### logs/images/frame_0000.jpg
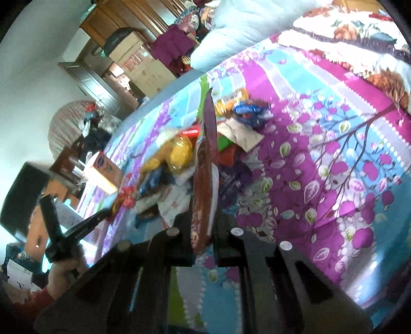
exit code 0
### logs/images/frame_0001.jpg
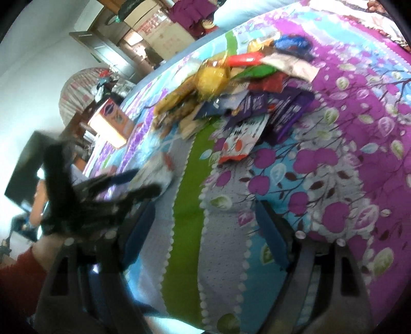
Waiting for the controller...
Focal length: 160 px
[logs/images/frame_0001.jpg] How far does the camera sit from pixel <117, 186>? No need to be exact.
300 mm.
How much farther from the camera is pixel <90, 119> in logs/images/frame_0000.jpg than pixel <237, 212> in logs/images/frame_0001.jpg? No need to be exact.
1712 mm.
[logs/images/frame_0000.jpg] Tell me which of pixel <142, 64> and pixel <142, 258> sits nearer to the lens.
Pixel <142, 258>.
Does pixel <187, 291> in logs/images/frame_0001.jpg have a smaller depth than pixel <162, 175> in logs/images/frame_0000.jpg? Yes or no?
Yes.
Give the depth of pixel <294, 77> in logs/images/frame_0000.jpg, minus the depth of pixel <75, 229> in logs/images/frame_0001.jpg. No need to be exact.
193 mm.
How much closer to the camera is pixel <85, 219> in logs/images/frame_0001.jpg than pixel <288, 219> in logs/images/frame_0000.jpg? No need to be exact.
31 mm.
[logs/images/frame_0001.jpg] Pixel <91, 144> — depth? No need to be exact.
1464 mm.
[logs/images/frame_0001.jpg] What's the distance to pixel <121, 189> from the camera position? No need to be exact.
284 mm.
